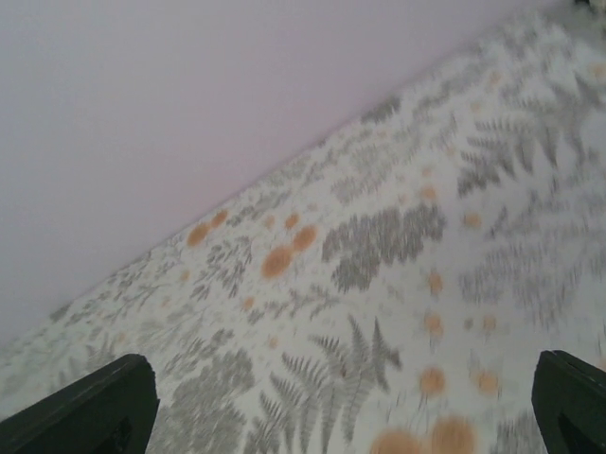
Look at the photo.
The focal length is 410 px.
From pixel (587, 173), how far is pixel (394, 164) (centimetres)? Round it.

I'd say 18 cm.

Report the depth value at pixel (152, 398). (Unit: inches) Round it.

It's 4 in away.

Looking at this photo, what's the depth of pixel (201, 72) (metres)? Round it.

That's 0.46 m.

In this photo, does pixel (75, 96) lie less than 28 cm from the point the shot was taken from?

no

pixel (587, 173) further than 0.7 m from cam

no

